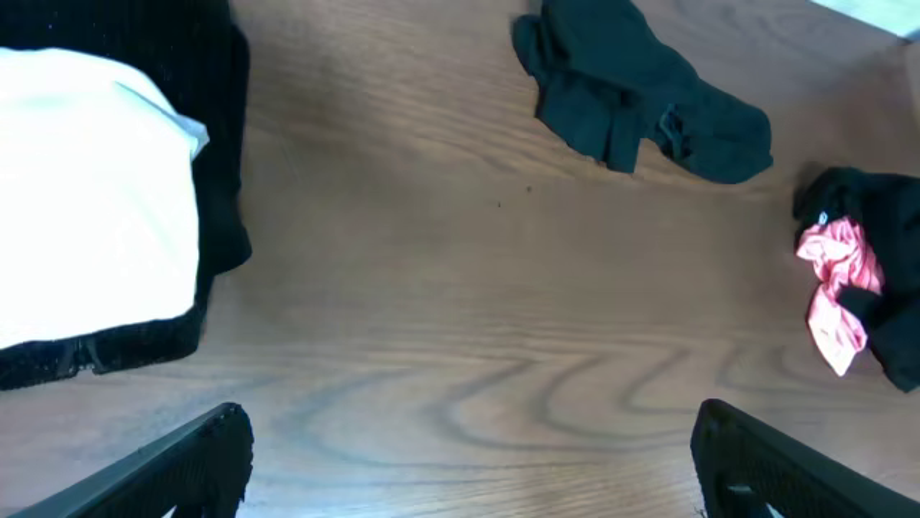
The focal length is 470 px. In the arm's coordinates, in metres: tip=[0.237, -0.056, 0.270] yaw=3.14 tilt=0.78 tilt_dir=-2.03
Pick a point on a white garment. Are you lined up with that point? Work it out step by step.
White garment: at (86, 187)
Where the gripper would land if it went straight down: (308, 381)
Error right in the image ≈ -0.124 m
Error up in the image ≈ 0.095 m
Image right, in the arm's axes = (cos(yaw), sin(yaw)) = (cos(3.14), sin(3.14)) = (-1.000, 0.002)
Image up, in the arm's axes = (-sin(yaw), cos(yaw)) = (-0.002, -1.000)
Move = error right × image right + error up × image up = -0.124 × (-1.000, 0.002) + 0.095 × (-0.002, -1.000) = (0.124, -0.095) m
Target = tip + move = (0.237, -0.056) + (0.124, -0.095) = (0.361, -0.151) m
Distance to move = √(0.124² + (-0.095)²) = 0.156 m
Lined up (within 0.02 m)? 0.156 ≥ 0.02, so no
